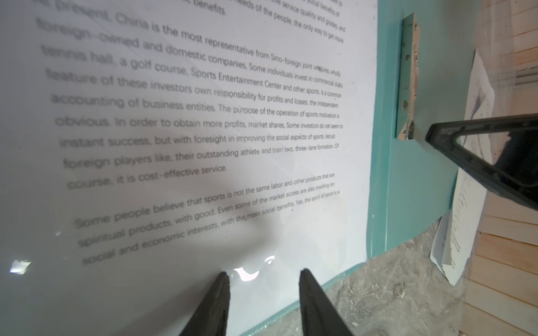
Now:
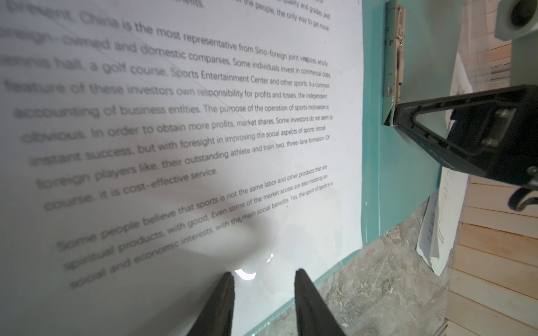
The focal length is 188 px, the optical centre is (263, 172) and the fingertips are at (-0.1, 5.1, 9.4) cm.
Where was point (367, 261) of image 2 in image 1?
[379, 262]
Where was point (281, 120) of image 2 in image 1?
[291, 125]
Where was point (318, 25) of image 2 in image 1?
[333, 37]
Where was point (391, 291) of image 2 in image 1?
[402, 296]
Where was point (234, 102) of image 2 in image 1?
[247, 104]
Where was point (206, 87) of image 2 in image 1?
[222, 88]
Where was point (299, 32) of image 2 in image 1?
[314, 42]
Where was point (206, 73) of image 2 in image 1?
[223, 75]
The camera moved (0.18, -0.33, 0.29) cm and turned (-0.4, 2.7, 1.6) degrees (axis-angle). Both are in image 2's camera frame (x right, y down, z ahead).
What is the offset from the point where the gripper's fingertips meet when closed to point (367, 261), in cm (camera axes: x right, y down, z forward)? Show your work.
In image 1: (379, 262)
Lens distortion: small
With the camera's turn undone = (379, 262) rotated by (0.4, -2.7, -1.6) degrees = (369, 255)
Shift in y = 255 - 261 = -6 px, too small to triangulate
Depth by eye ≈ 19.5 cm
Right of the camera ≈ 10.8 cm
Down from the camera ≈ 8.6 cm
From the fingertips = (right, down, depth) - fingertips = (10.8, 8.6, 19.5) - (-0.1, 5.1, 9.4) = (10.9, 3.5, 10.1) cm
Between the fingers? no
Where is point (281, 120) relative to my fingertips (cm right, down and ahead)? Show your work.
In image 1: (291, 125)
Lens distortion: small
With the camera's turn undone = (291, 125) rotated by (0.4, -2.7, -1.6) degrees = (281, 123)
Shift in y = 123 - 120 = 3 px, too small to triangulate
Depth by eye ≈ 10.4 cm
Right of the camera ≈ 1.0 cm
Down from the camera ≈ -2.7 cm
From the fingertips = (right, down, depth) - fingertips = (1.0, -2.7, 10.4) - (-0.1, 5.1, 9.4) = (1.1, -7.8, 1.0) cm
Between the fingers? no
